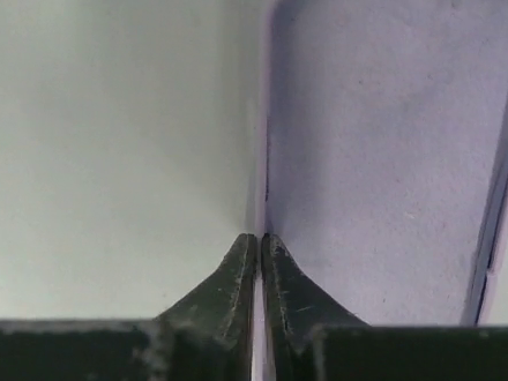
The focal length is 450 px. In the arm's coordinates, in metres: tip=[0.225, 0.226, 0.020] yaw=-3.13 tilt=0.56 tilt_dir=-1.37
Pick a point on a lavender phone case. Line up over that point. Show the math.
Lavender phone case: pixel (402, 75)
Where the gripper would land: (261, 237)
Error right in the image ≈ 0.043 m
Error up in the image ≈ 0.054 m
Image right, in the arm's axes = (cos(yaw), sin(yaw)) = (cos(-3.13), sin(-3.13)) = (-1.000, -0.012)
Image up, in the arm's axes = (-sin(yaw), cos(yaw)) = (0.012, -1.000)
Move = error right × image right + error up × image up = 0.043 × (-1.000, -0.012) + 0.054 × (0.012, -1.000) = (-0.042, -0.055) m
Target = tip + move = (0.225, 0.226) + (-0.042, -0.055) = (0.183, 0.171) m
Distance to move = √((-0.042)² + (-0.055)²) = 0.069 m
Already lined up (within 0.02 m)? 0.069 ≥ 0.02, so no
